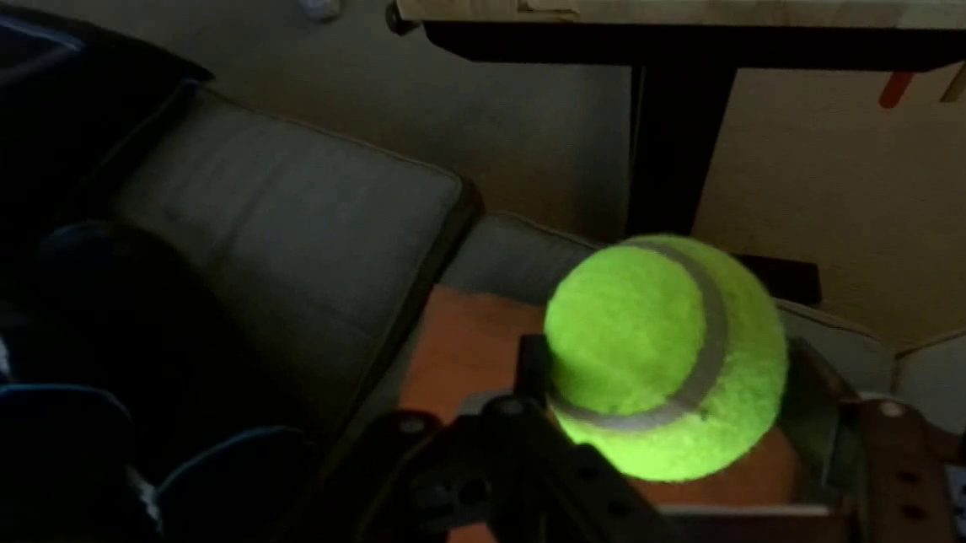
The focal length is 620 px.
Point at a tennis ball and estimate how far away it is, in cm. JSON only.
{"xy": [661, 323], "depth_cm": 14.6}
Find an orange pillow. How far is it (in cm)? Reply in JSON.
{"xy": [462, 365], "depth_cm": 58.9}
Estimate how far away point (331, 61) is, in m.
1.592
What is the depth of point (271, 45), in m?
1.626
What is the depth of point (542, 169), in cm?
140.4
